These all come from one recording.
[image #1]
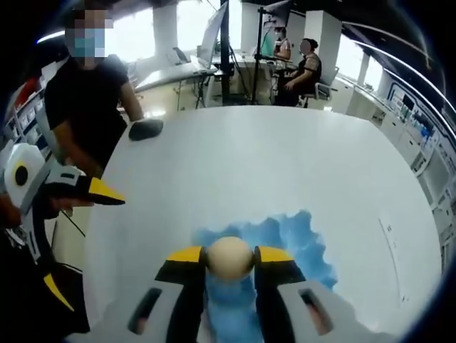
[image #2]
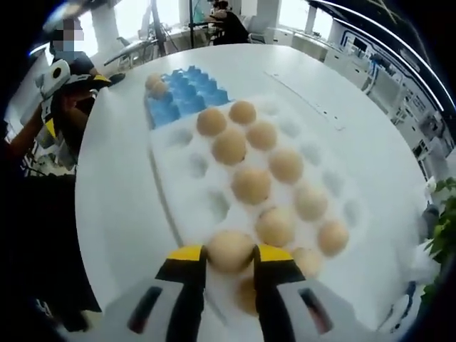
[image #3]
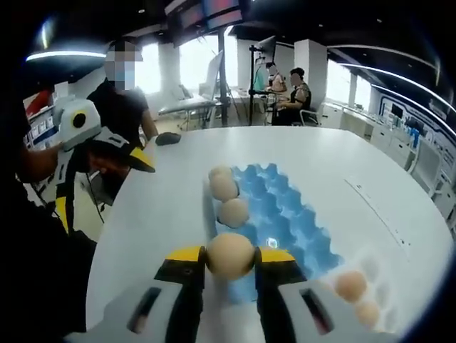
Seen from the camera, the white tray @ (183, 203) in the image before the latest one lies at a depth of 15 centimetres.
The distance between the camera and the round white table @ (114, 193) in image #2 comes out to 19 centimetres.
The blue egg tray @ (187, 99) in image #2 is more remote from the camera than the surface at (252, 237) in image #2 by 11 centimetres.
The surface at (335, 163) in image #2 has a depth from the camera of 19 centimetres.
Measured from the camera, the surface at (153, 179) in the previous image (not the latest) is 20 centimetres away.
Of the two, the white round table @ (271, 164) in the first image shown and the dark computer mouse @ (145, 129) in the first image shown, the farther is the dark computer mouse.
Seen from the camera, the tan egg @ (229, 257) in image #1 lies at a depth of 10 centimetres.
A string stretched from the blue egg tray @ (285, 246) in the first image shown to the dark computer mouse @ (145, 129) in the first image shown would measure 38 centimetres.
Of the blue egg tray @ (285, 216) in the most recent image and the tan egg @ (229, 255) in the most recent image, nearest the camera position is the tan egg.
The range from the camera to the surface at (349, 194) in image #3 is 27 centimetres.
